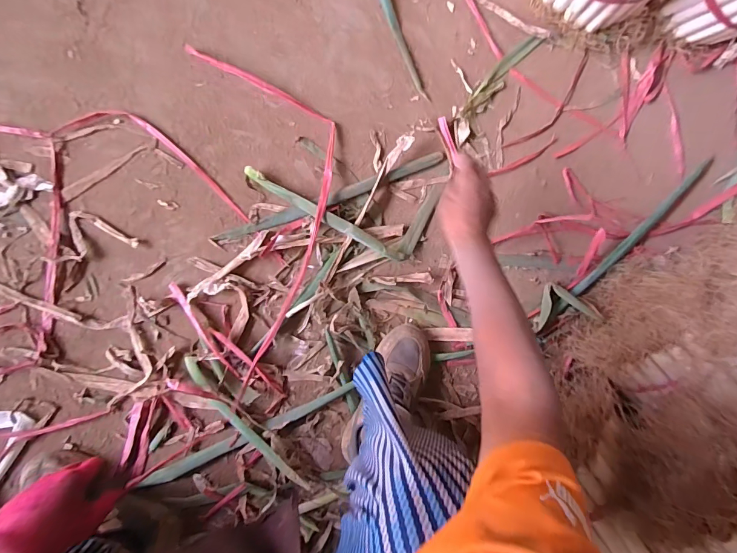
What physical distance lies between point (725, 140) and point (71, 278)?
1178 mm

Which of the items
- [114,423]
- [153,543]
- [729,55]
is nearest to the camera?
[153,543]

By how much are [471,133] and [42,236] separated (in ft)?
2.319

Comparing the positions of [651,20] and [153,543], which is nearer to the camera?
[153,543]

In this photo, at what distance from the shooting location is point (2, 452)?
1.953 ft

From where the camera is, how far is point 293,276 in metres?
0.641

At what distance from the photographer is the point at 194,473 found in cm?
64.4

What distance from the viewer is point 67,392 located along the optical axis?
0.606 metres

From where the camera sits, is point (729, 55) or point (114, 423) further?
point (729, 55)

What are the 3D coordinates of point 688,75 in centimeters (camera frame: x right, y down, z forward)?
(59.4, -37.3, 70.7)

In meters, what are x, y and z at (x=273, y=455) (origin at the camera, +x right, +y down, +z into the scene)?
(-0.161, 0.302, 0.644)

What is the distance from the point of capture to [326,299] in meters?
0.645

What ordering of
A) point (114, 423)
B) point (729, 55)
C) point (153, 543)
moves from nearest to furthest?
point (153, 543), point (114, 423), point (729, 55)

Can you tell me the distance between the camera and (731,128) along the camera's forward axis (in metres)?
0.724

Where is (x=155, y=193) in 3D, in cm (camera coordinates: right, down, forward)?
(-33.8, -13.1, 60.5)

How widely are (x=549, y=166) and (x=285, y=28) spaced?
51.5 cm

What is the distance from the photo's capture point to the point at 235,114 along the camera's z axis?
2.020 ft

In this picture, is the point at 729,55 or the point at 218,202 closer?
the point at 218,202

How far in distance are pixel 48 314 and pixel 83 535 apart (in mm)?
370

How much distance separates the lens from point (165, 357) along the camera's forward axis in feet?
2.038

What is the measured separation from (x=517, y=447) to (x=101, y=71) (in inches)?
29.03

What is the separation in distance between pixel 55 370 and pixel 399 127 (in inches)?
26.66

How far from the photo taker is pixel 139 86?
0.589 m
